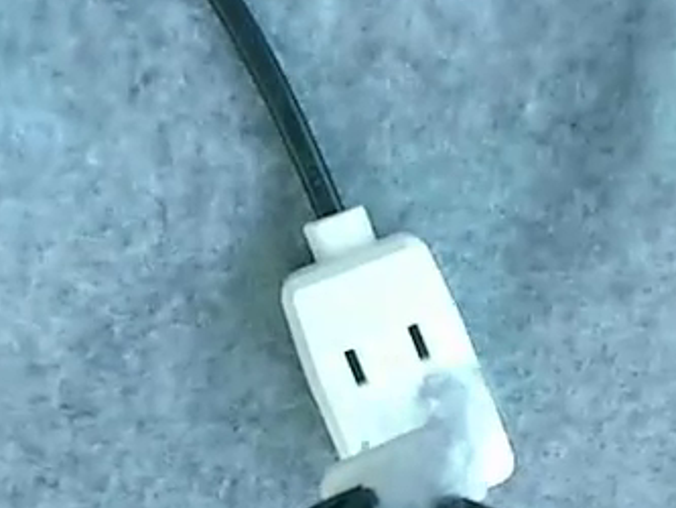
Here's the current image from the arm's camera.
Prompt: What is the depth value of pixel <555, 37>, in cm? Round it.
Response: The distance from the camera to pixel <555, 37> is 17 centimeters.

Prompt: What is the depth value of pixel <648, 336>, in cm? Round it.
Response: The distance from the camera to pixel <648, 336> is 18 centimeters.

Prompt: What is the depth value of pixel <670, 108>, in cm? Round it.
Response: The distance from the camera to pixel <670, 108> is 18 centimeters.

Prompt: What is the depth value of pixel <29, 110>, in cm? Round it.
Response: The distance from the camera to pixel <29, 110> is 17 centimeters.

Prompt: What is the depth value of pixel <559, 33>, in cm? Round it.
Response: The distance from the camera to pixel <559, 33> is 17 centimeters.

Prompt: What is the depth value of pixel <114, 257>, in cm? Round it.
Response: The distance from the camera to pixel <114, 257> is 17 centimeters.

